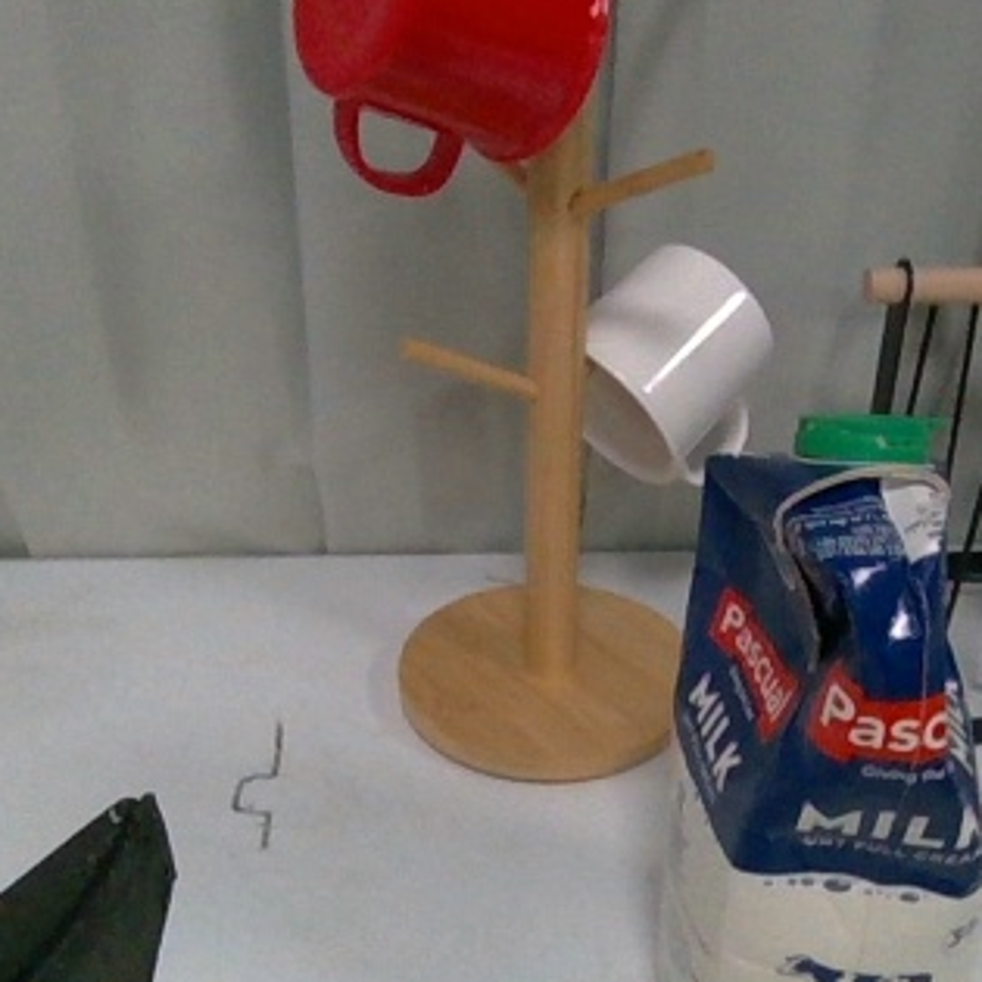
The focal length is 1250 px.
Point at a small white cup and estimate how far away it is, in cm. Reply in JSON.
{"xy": [681, 335], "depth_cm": 45.8}
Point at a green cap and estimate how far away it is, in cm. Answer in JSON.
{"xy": [833, 438], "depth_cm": 28.6}
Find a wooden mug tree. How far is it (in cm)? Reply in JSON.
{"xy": [543, 678], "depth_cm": 50.8}
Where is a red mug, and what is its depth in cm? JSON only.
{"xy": [453, 7], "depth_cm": 33.5}
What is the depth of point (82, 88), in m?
0.47
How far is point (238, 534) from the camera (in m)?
0.60
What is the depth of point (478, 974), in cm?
39.9
